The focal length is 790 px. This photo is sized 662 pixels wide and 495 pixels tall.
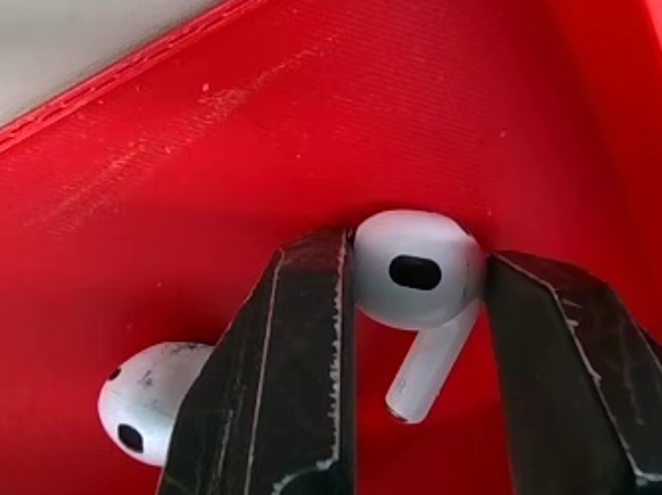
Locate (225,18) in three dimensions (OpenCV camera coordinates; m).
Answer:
(-0.012, -0.027, 0.092)

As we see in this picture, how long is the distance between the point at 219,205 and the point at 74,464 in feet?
0.158

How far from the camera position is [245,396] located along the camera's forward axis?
6.7cm

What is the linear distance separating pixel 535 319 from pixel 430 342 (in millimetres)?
23

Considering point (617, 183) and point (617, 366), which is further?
point (617, 183)

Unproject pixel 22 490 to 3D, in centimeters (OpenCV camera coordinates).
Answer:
(-4.6, 3.6, 12.2)

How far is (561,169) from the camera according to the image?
10.2cm

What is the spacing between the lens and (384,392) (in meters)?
0.114

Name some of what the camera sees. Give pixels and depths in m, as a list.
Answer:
- red tray (142, 197): 0.101 m

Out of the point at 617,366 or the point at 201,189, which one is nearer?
the point at 617,366

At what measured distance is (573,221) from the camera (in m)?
0.106

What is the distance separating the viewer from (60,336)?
4.35 inches

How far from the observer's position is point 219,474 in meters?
0.061

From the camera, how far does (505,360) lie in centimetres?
9.1

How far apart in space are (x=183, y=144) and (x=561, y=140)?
0.158 ft

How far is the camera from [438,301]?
0.096 metres

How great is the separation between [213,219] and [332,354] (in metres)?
0.038
